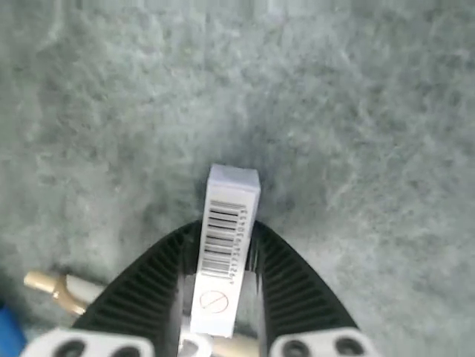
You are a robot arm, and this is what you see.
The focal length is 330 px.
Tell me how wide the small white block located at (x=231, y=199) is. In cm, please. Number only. 1.6
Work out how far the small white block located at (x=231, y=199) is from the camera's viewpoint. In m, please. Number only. 0.102
